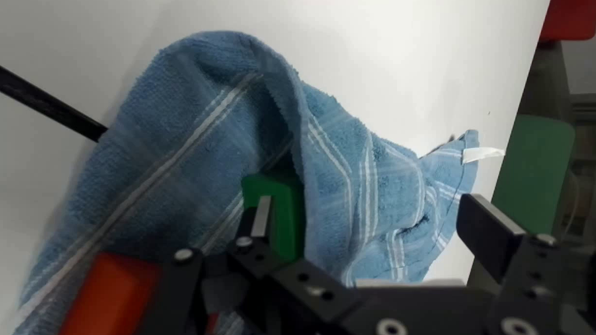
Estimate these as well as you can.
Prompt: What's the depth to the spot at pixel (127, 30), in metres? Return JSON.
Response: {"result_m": 0.172}

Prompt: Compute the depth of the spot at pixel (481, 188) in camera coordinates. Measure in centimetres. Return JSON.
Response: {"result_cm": 54.6}

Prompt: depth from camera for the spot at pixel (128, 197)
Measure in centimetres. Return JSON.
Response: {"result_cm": 17.5}

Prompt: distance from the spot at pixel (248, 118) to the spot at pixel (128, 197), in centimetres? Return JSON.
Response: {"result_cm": 8.9}

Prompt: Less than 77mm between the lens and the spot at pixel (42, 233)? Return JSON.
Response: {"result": false}

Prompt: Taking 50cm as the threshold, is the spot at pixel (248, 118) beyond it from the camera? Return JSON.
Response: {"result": false}

